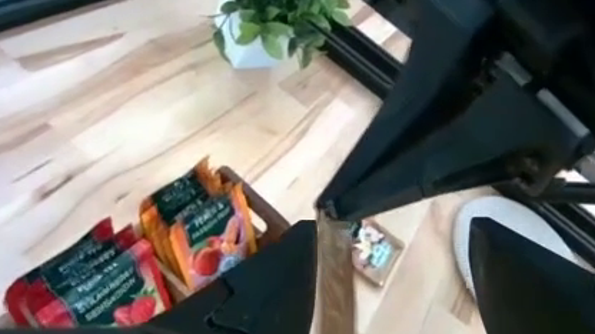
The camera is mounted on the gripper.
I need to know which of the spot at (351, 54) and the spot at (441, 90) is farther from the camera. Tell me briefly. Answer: I'd go with the spot at (351, 54).
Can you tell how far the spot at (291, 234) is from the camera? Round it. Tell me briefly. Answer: Somewhere near 4 inches.
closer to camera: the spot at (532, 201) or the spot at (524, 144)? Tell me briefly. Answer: The spot at (524, 144), by the look of it.
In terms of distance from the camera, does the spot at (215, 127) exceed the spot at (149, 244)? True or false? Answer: true
